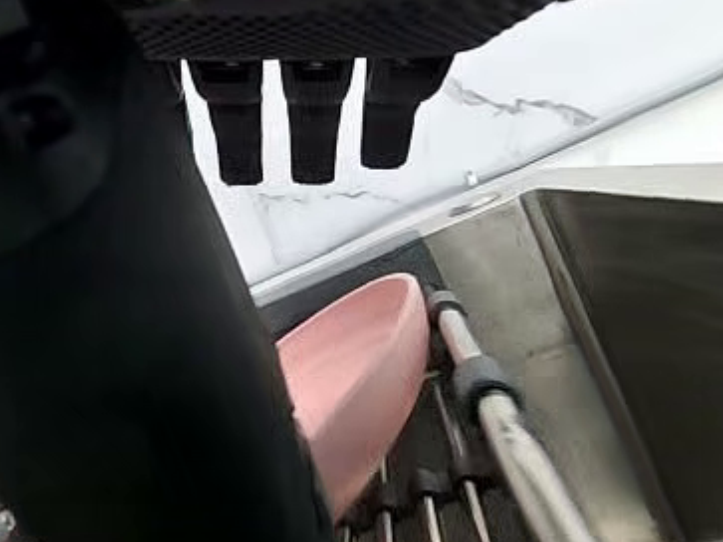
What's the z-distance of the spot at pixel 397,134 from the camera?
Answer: Around 15.3 cm
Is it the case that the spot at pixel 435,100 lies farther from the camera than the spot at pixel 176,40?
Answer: Yep
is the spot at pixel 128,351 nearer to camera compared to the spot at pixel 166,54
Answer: Yep
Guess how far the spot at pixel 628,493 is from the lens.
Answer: Around 31.6 cm
